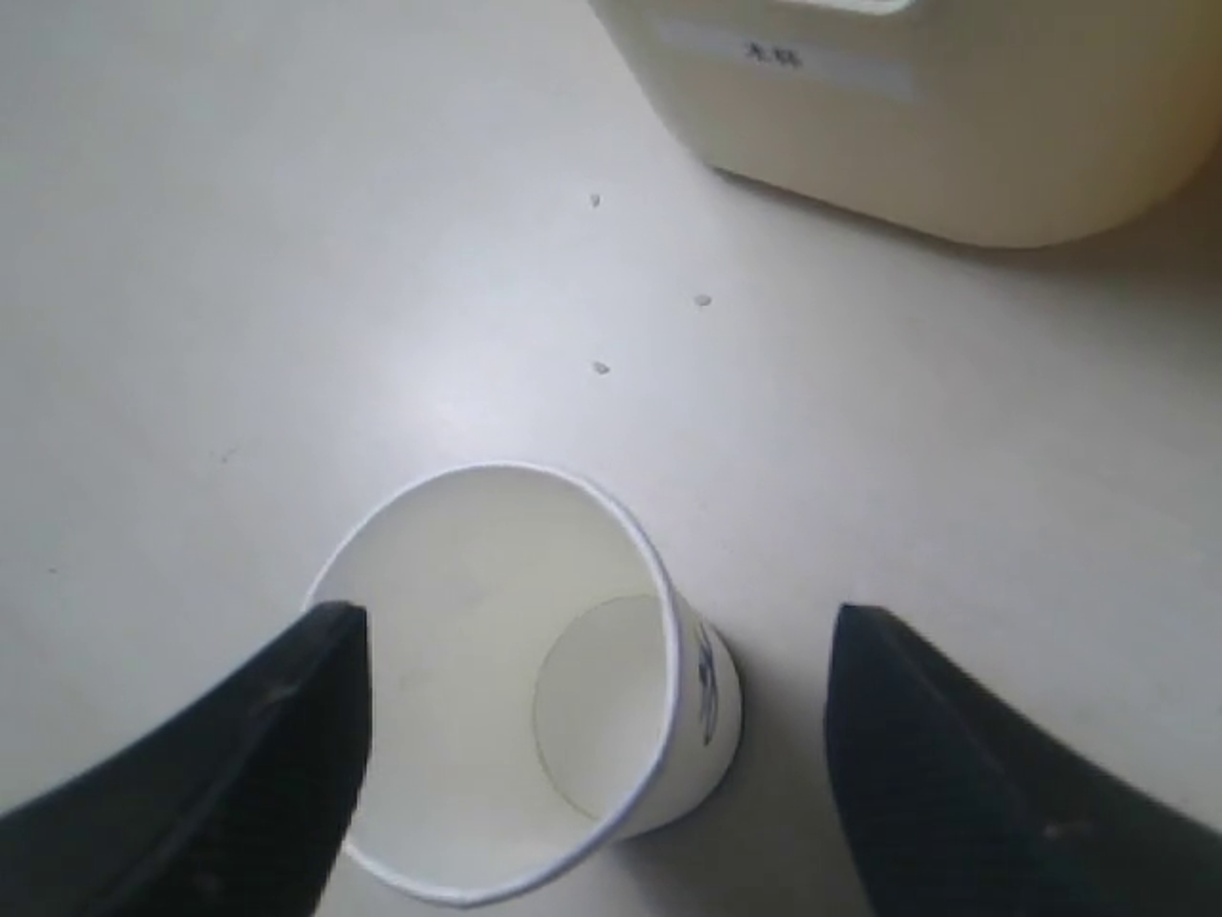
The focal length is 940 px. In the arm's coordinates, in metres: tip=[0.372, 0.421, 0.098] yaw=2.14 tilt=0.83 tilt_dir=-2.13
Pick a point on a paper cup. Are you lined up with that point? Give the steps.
Paper cup: at (558, 702)
Where the gripper would land if lowered straight down: (684, 690)
Error right in the image ≈ -0.061 m
Error up in the image ≈ 0.006 m
Image right, in the arm's axes = (cos(yaw), sin(yaw)) = (cos(2.14), sin(2.14)) = (-0.539, 0.842)
Image up, in the arm's axes = (-sin(yaw), cos(yaw)) = (-0.842, -0.539)
Move = error right * image right + error up * image up = -0.061 * (-0.539, 0.842) + 0.006 * (-0.842, -0.539) = (0.028, -0.055) m
New position = tip + move = (0.372, 0.421) + (0.028, -0.055) = (0.400, 0.366) m
Distance to move = sqrt(0.028^2 + (-0.055)^2) = 0.062 m
Lined up (within 0.02 m)? 0.062 >= 0.02, so no
